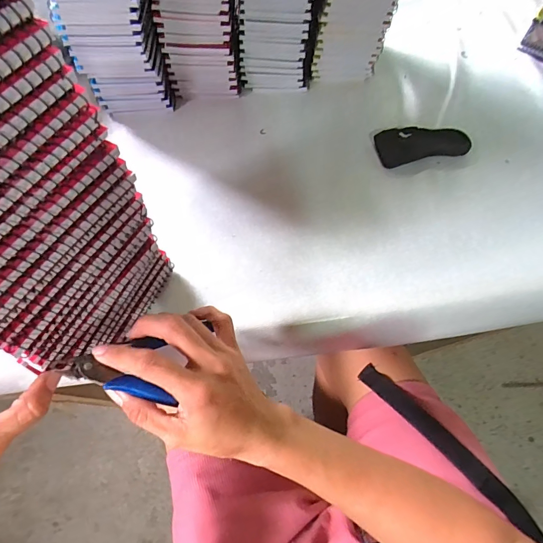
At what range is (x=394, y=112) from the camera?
0.521 metres

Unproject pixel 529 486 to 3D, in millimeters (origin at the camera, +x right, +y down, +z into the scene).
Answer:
(714, 595, 1025)

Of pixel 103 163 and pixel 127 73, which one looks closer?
pixel 103 163

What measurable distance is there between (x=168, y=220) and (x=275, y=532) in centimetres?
34.7

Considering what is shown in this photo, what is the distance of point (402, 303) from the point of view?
0.375 m

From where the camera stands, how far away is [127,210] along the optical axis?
0.843 feet

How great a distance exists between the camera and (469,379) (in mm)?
1111

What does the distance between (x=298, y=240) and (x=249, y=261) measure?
61 mm

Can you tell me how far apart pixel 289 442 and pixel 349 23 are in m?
0.487

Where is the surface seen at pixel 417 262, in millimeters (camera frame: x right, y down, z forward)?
(157, -10, 398)

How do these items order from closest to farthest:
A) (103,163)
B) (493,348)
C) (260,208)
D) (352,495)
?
1. (103,163)
2. (352,495)
3. (260,208)
4. (493,348)

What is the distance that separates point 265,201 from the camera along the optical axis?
0.439 meters

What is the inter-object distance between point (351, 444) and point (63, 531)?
38.28 inches

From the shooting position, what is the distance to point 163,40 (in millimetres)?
453

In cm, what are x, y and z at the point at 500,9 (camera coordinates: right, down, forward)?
(39.0, -44.8, 63.2)

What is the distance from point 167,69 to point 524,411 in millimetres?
1248

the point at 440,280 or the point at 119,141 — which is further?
the point at 119,141

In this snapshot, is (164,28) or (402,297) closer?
(402,297)

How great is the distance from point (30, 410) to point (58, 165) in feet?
0.500

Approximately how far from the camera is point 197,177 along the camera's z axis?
453 mm

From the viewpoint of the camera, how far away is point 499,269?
0.394 meters

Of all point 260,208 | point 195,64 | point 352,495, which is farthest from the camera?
point 195,64

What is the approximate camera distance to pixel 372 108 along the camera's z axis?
1.710 ft
